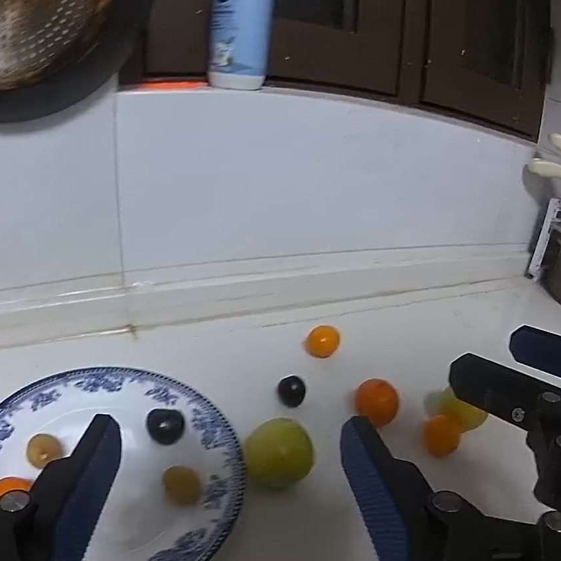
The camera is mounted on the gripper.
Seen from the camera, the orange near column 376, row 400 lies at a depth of 31.2 cm.
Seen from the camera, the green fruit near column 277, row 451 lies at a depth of 25.6 cm.
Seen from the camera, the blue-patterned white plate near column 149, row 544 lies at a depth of 22.7 cm.
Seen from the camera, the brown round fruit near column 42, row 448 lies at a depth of 26.3 cm.
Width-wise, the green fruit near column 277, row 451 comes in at 4.6 cm.
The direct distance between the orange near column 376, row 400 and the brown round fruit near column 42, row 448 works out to 26.2 cm.
